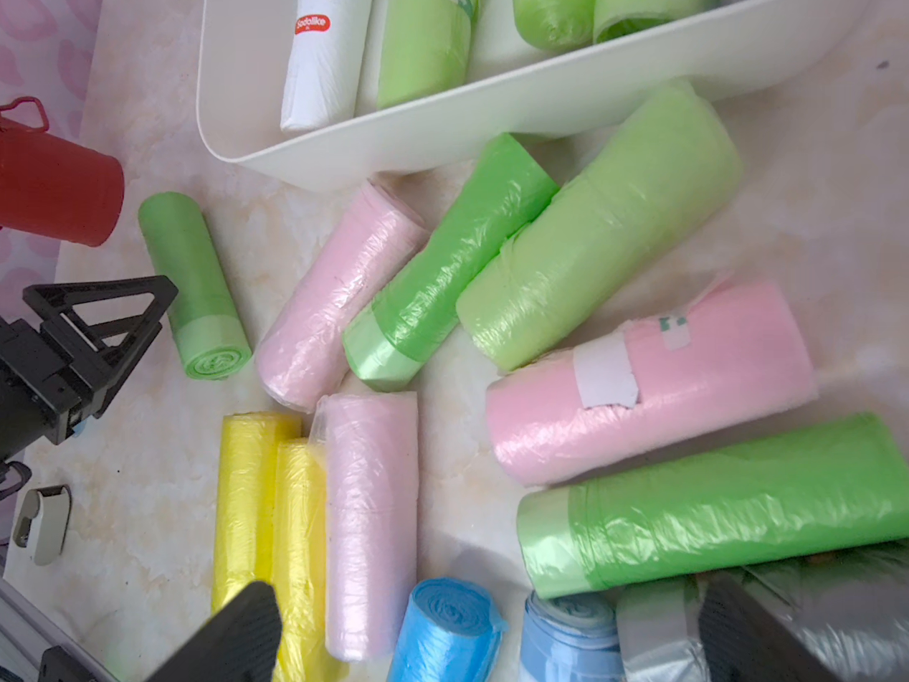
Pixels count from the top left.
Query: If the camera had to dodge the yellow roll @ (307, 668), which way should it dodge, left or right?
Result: right
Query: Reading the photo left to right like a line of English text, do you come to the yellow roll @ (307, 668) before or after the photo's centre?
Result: before
